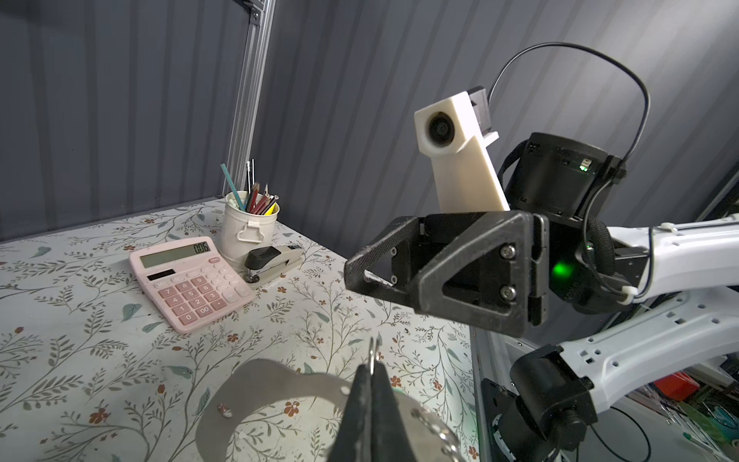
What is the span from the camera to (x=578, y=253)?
223 millimetres

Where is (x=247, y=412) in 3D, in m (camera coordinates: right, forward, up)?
(-0.140, 0.295, -0.193)

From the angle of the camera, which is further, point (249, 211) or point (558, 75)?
point (558, 75)

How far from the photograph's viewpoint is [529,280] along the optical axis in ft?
0.502

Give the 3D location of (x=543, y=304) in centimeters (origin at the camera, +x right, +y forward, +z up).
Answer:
(10.7, 16.0, -4.3)

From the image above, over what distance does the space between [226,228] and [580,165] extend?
496 millimetres

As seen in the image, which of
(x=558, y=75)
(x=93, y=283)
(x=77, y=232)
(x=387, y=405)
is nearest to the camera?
(x=387, y=405)

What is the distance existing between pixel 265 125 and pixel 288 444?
663 mm

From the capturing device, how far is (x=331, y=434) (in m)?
0.308

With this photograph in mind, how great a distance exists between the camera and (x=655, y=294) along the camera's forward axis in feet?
0.830

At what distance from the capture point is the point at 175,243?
1.379ft

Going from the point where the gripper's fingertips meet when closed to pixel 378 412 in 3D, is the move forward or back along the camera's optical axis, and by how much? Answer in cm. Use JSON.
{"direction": "back", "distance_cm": 2.4}

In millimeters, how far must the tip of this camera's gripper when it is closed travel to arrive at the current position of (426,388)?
382

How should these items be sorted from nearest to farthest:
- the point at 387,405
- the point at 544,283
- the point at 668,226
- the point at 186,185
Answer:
the point at 387,405
the point at 544,283
the point at 668,226
the point at 186,185

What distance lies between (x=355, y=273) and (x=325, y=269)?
449 millimetres

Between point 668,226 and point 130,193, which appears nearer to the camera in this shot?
point 668,226

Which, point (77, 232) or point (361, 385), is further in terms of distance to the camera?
point (77, 232)

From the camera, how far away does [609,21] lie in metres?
0.460

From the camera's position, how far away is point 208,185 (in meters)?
0.692

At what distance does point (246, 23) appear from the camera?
598 mm

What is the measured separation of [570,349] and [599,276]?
0.184 m

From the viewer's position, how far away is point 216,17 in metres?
0.531

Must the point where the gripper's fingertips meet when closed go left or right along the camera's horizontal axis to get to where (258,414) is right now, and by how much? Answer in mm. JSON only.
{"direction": "left", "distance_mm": 127}

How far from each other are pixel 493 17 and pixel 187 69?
61.3 cm

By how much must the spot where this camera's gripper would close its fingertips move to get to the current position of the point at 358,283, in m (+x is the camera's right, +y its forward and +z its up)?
(-0.006, 0.066, 0.021)

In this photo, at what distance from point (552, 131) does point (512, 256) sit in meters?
0.519

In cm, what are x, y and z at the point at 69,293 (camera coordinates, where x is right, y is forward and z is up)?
(-38.7, 33.4, -7.6)
